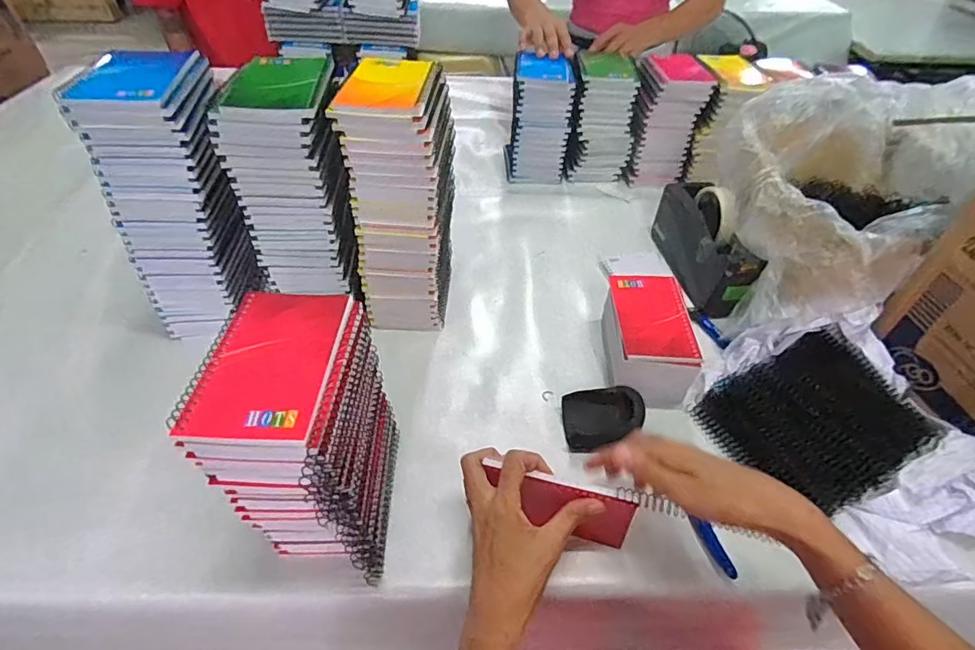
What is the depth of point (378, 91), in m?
0.500
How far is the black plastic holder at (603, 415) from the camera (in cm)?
54.1
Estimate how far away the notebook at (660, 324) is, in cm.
56.4
